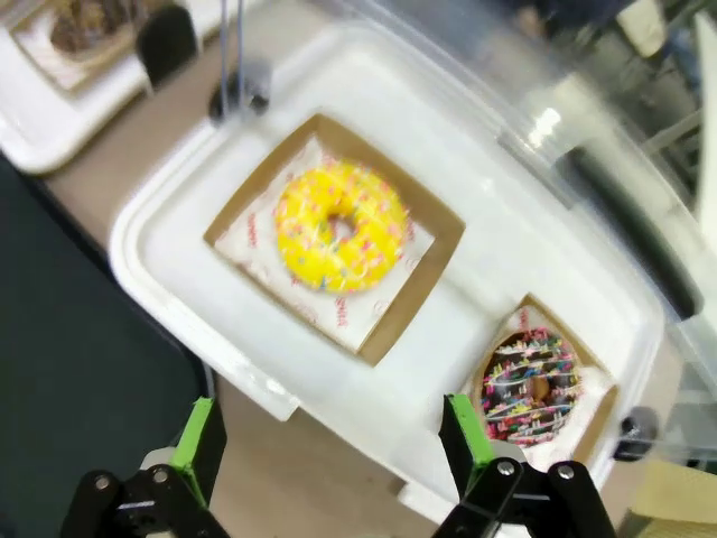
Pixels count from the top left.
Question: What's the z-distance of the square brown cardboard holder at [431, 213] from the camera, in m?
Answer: 0.301 m.

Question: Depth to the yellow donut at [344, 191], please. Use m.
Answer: 0.271 m.

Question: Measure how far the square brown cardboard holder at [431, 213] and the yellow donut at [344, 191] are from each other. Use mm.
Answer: 72 mm.

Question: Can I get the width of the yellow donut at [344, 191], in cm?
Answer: 9.0 cm.

